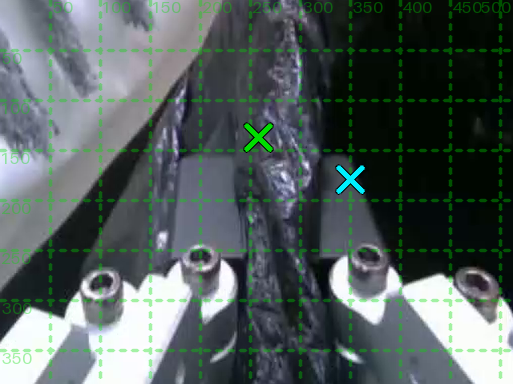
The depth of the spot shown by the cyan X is 12 cm.
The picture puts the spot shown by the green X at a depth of 11 cm.
